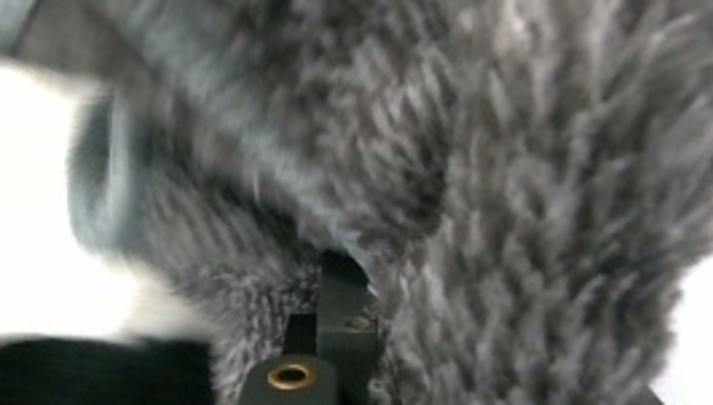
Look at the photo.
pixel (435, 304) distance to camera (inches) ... 3
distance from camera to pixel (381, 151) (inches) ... 3
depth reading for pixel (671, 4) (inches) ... 2
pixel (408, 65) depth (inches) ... 3
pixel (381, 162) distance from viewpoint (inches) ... 3
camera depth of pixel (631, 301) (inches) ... 2
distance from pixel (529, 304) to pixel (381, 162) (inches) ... 1
